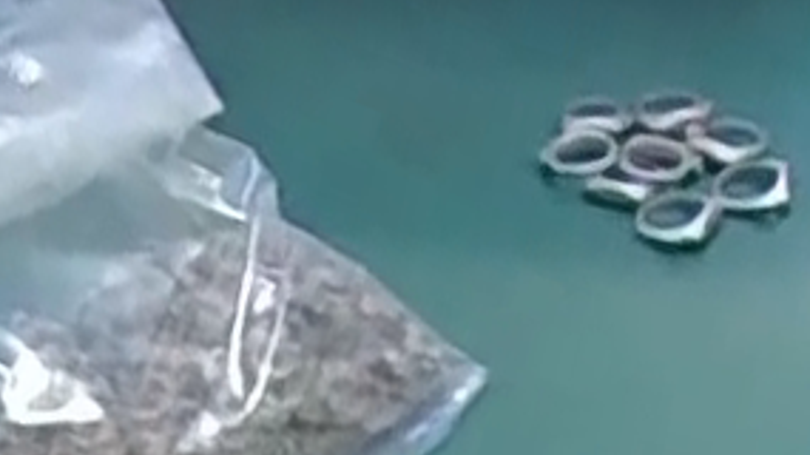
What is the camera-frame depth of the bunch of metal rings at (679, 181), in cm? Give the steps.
Edges: (577, 100), (762, 219)
True size parallel to the image plane ≈ 6.5 cm
Apparent size = √((762 − 577)² + (219 − 100)²) = 220 px
Focal length ≈ 1910 px
Distance = focal length × true size ÷ apparent size = 1910 × 6.5 ÷ 220 = 56.4 cm
